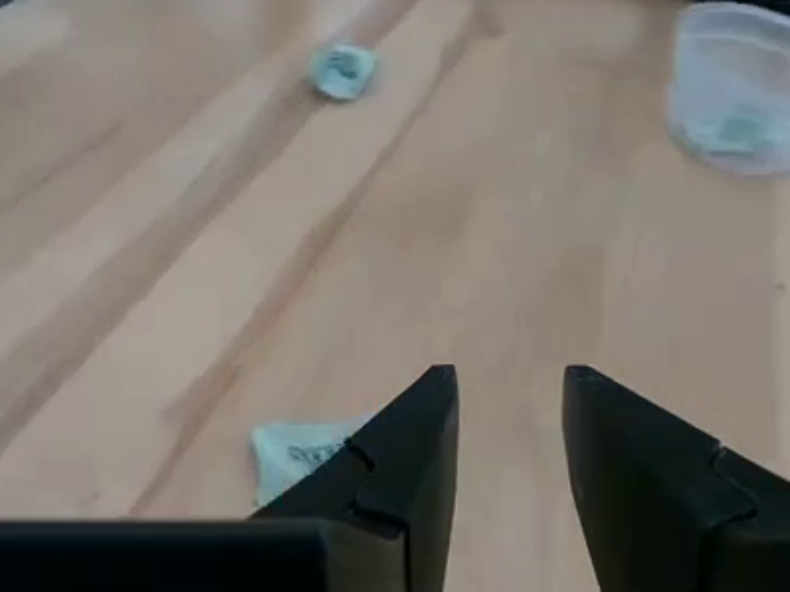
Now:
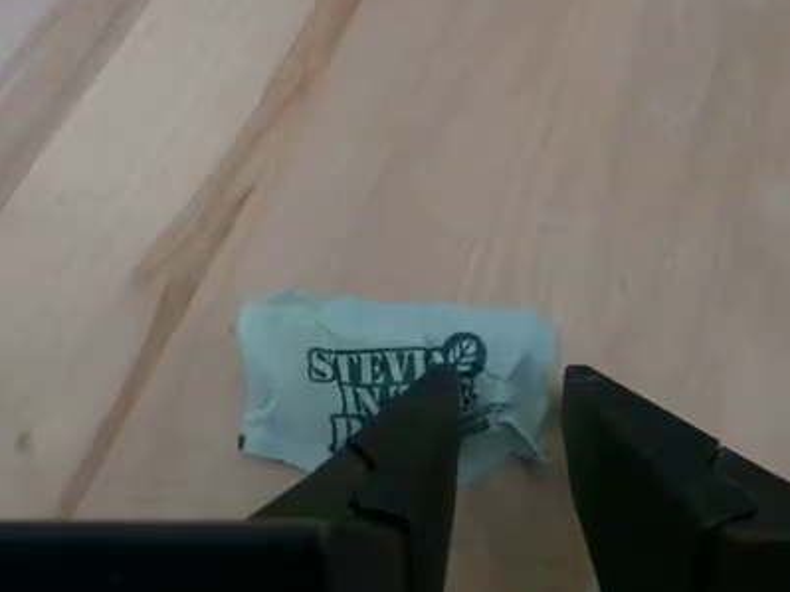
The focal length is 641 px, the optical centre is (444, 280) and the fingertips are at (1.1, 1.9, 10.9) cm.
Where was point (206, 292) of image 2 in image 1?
[213, 423]
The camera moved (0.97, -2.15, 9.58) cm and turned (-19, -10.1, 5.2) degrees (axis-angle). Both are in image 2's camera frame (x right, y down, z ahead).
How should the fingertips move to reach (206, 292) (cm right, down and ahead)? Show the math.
Match in image 1: (213, 423)
Lens distortion: small
Corrected for the turn = (213, 423) rotated by (19, 10.1, -5.2) degrees = (342, 220)
Disparity in x = 342 - 206 = 136 px
Pixels from centre = 342 - 444 = -102 px
Depth = (focal length * move right - pixels from centre * move ahead) / disparity = (641 * 0.97 - (-102) * 9.58) / 136 = (621.77 - (-977.16)) / 136 = 1598.93 / 136 = 11.8 cm
Right of the camera = (x - centre x) * depth / focal length = (206 - 444) * 11.8 / 641 = -4.4 cm
Down from the camera = (y - centre y) * depth / focal length = (292 - 280) * 11.8 / 641 = 0.2 cm
From the fingertips = (right, down, depth) - fingertips = (-4.4, 0.2, 11.8) - (1.1, 1.9, 10.9) = (-5.5, -1.7, 0.9) cm
Is that point where the fingertips would close? no
